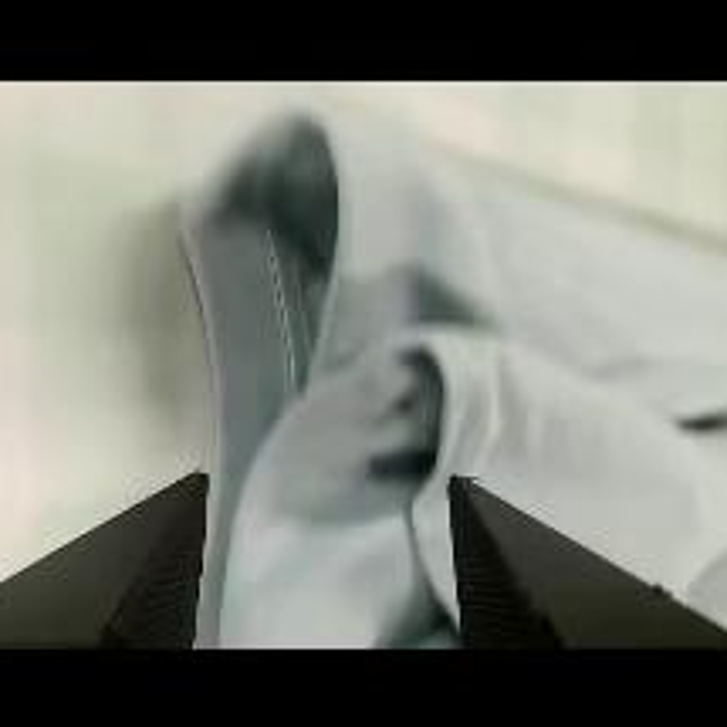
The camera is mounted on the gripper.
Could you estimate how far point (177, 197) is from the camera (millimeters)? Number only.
204
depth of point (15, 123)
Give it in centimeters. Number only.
17.9
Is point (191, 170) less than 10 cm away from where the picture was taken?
nope
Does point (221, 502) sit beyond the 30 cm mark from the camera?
nope
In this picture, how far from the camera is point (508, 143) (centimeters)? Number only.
27.8
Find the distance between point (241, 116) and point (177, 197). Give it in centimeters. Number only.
3.0
